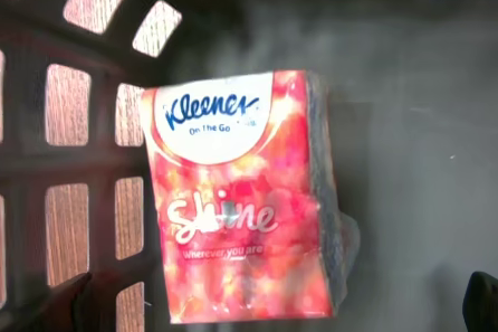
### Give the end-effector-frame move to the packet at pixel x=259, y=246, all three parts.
left by 1cm, then up by 1cm, then forward by 1cm

